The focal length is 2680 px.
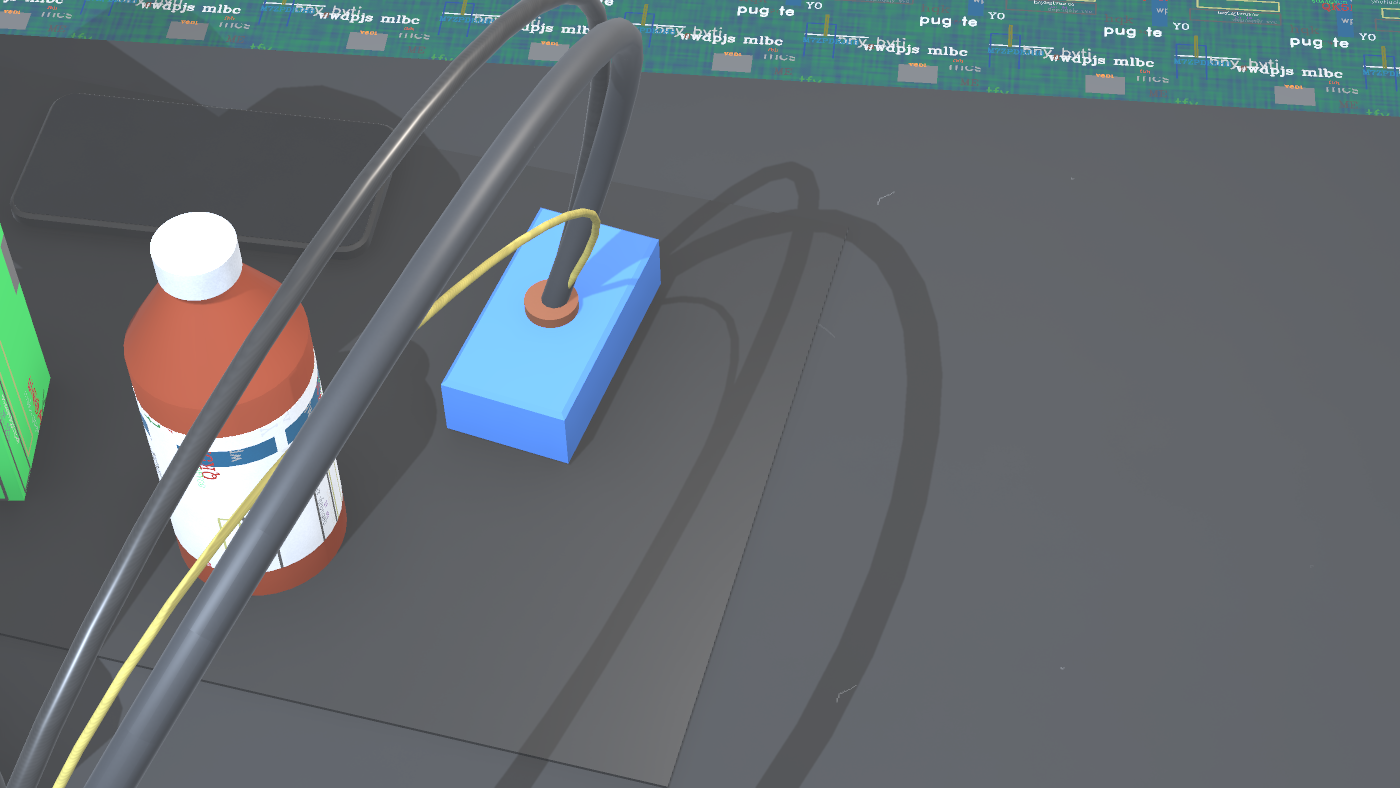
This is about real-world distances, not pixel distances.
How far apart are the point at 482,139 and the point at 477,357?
158 millimetres

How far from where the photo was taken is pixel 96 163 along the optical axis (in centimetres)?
117.5

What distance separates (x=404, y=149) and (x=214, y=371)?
187 millimetres

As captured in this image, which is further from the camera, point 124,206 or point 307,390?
point 124,206

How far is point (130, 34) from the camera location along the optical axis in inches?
100.65

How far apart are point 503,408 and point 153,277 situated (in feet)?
0.603

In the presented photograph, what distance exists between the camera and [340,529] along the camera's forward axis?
3.440ft

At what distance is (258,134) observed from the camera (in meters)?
1.184

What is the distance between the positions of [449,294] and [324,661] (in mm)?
230

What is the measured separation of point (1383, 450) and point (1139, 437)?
97 millimetres

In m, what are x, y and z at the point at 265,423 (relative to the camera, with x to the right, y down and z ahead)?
(-0.156, 0.011, 0.964)

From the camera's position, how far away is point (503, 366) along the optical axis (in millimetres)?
1068

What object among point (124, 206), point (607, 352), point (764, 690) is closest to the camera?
point (764, 690)

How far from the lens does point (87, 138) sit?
1185 millimetres

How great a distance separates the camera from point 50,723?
70.2cm

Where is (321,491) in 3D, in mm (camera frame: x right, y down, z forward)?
(-144, 37, 1017)

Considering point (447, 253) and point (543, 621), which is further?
point (543, 621)

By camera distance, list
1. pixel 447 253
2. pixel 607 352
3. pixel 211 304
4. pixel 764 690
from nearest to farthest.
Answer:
pixel 447 253 → pixel 211 304 → pixel 764 690 → pixel 607 352

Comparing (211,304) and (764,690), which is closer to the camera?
(211,304)

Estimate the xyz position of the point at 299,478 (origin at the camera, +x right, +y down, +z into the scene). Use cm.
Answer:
(-9.6, 2.0, 64.2)

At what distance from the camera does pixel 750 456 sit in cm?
107.7

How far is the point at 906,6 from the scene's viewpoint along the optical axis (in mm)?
2562

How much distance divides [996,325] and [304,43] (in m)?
1.539
